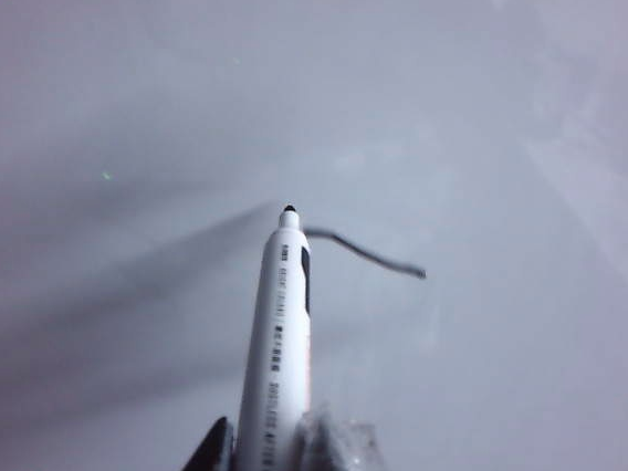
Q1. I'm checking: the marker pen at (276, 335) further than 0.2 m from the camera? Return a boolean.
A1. False

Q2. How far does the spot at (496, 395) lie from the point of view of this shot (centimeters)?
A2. 23.1

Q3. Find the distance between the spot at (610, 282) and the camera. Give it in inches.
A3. 7.9

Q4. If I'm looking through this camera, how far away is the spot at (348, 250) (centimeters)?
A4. 21.5

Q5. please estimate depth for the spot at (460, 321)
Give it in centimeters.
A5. 21.9

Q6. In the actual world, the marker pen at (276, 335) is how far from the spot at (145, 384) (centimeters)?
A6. 16.9

